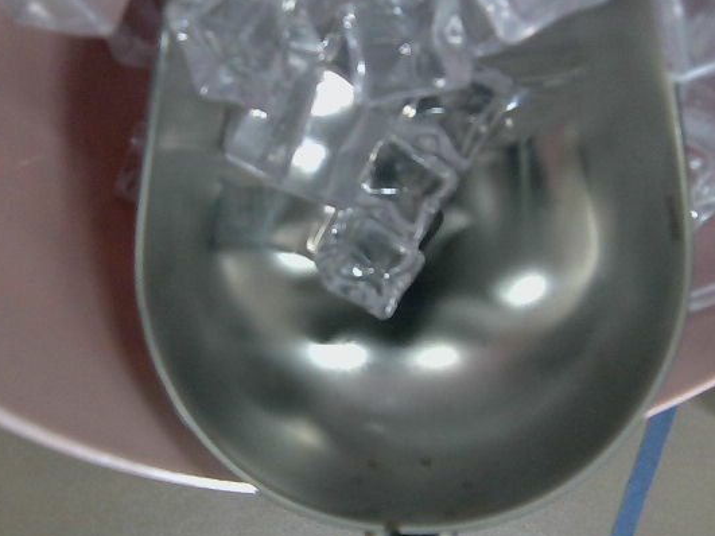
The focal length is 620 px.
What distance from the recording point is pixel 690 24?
11.0 cm

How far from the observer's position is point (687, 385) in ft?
0.394

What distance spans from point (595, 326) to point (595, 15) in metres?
0.055

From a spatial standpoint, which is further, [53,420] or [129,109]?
[129,109]

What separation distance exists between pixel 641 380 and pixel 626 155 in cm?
4.0

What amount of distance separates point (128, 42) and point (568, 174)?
0.296 feet

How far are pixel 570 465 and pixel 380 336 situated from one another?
4.0 cm

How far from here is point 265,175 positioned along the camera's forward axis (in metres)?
0.111

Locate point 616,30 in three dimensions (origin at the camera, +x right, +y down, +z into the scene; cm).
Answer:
(4.6, -4.2, 11.0)

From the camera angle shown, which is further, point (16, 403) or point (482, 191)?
point (482, 191)

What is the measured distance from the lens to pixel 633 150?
11.3 centimetres

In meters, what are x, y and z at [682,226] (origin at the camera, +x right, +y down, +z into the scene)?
(0.057, -0.007, 0.110)

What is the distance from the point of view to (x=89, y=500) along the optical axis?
0.210m

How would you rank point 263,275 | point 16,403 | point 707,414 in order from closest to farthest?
point 16,403, point 263,275, point 707,414

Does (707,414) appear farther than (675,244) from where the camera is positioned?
Yes

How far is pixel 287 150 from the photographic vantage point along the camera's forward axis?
0.110 m

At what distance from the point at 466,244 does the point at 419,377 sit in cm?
2.7

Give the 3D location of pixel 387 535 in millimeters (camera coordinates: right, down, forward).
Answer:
(5, 45, 106)

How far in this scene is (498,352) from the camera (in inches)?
4.58

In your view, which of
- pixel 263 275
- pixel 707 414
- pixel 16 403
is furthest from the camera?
pixel 707 414

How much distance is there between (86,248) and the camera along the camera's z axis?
109 mm

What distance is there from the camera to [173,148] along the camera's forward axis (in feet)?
0.350
